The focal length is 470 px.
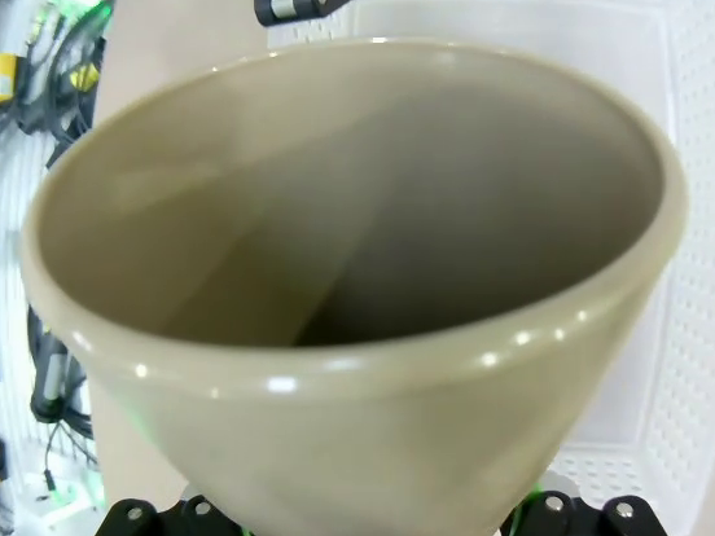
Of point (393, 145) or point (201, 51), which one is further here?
point (201, 51)

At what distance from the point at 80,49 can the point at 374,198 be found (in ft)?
1.911

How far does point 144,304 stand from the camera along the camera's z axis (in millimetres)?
90

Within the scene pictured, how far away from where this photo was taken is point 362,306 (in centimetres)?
13.7

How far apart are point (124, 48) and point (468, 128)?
349 mm

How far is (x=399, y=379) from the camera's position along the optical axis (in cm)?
4.0

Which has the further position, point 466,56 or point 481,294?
point 481,294

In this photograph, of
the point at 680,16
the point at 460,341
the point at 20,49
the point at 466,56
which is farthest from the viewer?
the point at 20,49

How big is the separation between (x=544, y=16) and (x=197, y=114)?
23.7cm

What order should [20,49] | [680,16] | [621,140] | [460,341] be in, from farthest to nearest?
[20,49] > [680,16] > [621,140] > [460,341]

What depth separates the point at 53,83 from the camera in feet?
1.627

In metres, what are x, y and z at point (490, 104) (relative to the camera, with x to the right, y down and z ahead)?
(0.028, -0.036, 0.096)

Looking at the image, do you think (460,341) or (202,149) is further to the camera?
(202,149)

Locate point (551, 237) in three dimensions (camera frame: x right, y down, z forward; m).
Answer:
(0.041, -0.007, 0.094)

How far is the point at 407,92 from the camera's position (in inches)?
4.09

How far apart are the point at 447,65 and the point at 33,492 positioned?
752 mm

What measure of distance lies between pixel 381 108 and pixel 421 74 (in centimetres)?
1.3

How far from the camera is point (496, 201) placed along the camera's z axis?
105mm

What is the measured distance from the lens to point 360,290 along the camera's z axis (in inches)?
5.27

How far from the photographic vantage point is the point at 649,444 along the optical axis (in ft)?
0.740

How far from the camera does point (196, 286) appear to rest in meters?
0.106

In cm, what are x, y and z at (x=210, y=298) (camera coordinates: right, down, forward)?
(-3.6, 0.7, 11.0)

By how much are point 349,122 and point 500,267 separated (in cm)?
5.1
